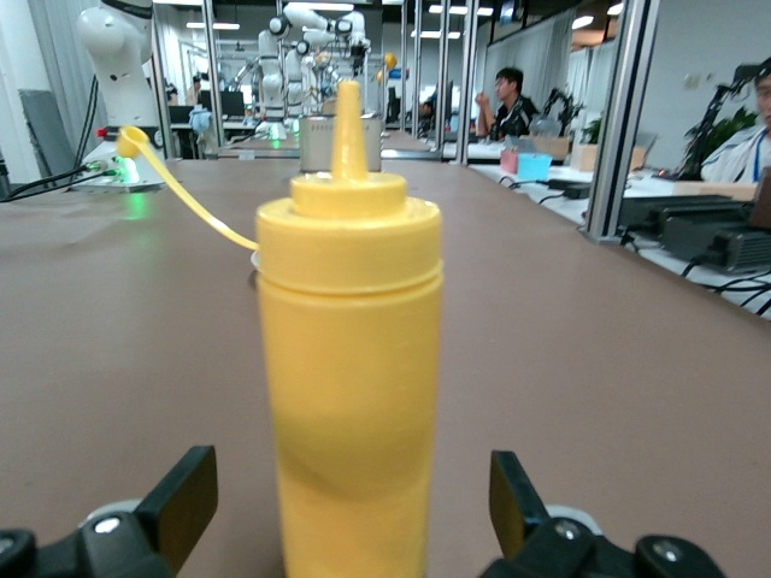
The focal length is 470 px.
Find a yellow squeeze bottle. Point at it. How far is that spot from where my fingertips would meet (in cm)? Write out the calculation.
Where the fingertips would meet: pixel (357, 460), depth ≈ 16.4 cm
Yellow squeeze bottle: pixel (349, 247), depth ≈ 12.2 cm
Forward = object depth - fingertip depth = 12.2 - 16.4 = -4.2 cm
Right of the fingertips ≈ 0.1 cm
Down from the fingertips ≈ -7.1 cm
Total distance = √(forward² + right² + down²) = √((-4.2)² + 0.1² + (-7.1)²) = 8.2 cm
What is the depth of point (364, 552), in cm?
16.1
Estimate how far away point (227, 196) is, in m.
1.08
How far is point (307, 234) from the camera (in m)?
0.12
